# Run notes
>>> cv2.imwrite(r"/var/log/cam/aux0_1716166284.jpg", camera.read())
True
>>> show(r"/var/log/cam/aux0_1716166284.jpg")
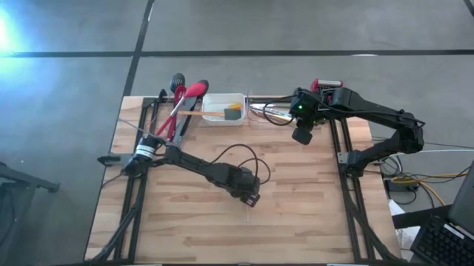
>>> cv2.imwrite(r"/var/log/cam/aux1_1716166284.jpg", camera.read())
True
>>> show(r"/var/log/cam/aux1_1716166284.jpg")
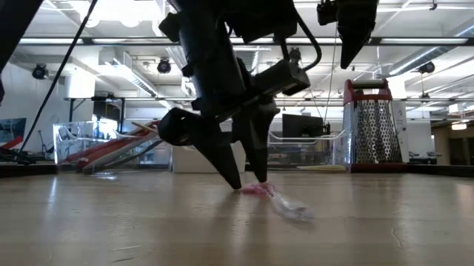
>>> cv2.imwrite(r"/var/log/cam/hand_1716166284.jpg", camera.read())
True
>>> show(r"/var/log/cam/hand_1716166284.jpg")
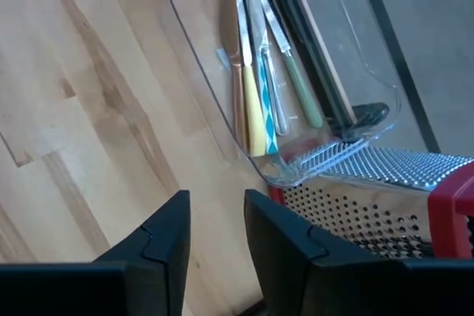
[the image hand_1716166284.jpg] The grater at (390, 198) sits 16.4 cm from the gripper's fingertips.
